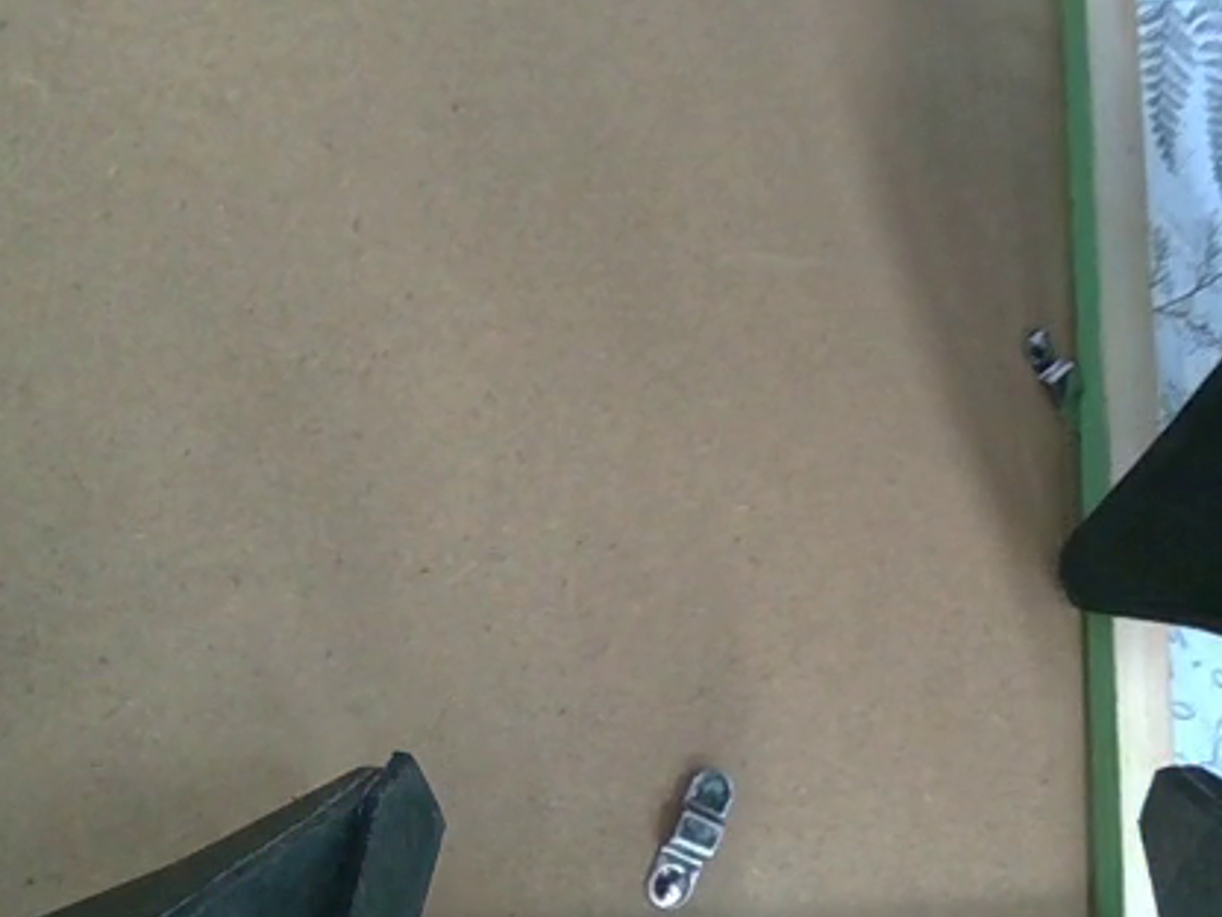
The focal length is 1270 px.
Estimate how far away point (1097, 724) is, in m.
0.252
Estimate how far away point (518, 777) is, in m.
0.196
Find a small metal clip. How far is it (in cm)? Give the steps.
Position in the image: (688, 850)
Edges: (661, 905), (721, 775)
Span in the image = √((721 - 661)² + (905 - 775)²) = 143 px
True span ≈ 2.3 cm
Distance = focal length × true span / span in the image = 1270 × 2.3 / 143 = 20.4 cm
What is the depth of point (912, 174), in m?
0.250
